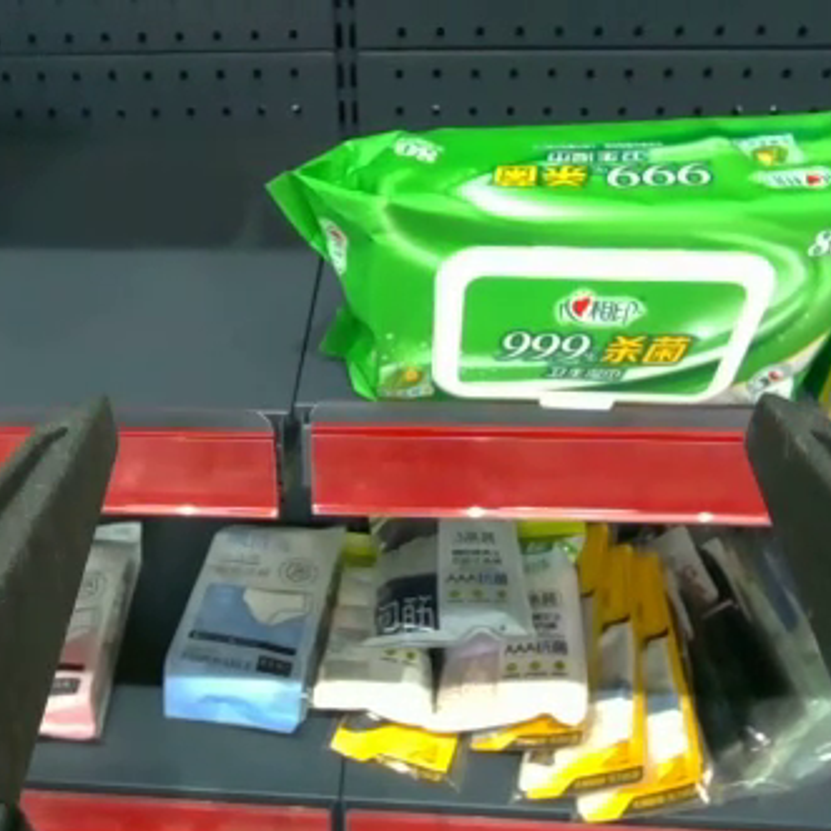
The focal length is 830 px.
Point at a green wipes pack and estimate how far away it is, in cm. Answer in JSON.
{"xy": [606, 252], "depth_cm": 27.4}
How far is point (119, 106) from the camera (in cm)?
55.5
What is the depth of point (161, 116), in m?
0.561
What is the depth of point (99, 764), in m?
0.674
